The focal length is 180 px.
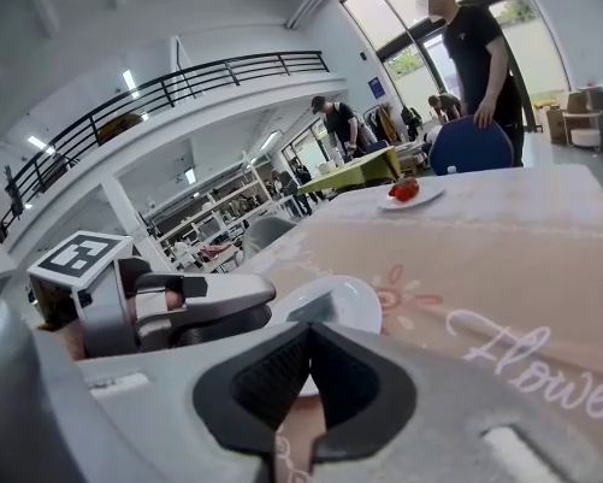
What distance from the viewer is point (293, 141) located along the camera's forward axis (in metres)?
4.302

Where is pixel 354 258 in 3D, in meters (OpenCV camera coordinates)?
(0.079, 0.026, 0.264)

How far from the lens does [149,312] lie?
9.2cm

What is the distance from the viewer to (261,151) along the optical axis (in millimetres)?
4271

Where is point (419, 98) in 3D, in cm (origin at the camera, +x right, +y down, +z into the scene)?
(229.5, -278.8, 253.3)

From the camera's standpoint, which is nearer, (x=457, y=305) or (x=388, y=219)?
(x=457, y=305)

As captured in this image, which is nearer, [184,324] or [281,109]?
[184,324]

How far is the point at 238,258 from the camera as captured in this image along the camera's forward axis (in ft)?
7.271

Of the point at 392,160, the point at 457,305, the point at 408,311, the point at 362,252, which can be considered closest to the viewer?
the point at 457,305

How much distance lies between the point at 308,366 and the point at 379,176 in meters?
1.751

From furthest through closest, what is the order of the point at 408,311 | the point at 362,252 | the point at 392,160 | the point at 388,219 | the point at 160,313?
the point at 392,160 > the point at 388,219 > the point at 362,252 > the point at 408,311 > the point at 160,313

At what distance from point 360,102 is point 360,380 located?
15.553 feet

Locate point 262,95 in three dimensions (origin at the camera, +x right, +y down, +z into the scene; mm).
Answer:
(-688, -2469, 2536)

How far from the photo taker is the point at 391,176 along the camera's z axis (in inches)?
63.81

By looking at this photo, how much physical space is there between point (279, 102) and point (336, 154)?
2.025m

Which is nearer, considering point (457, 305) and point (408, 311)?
point (457, 305)

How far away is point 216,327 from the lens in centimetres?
12.1

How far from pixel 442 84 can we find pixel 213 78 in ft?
13.438

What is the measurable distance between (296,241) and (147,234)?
8.493ft

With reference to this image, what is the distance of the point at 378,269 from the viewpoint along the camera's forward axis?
0.216 metres

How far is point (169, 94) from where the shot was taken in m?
2.028

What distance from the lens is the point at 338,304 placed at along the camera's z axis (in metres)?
0.194

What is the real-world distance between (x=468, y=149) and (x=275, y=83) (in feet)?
11.080
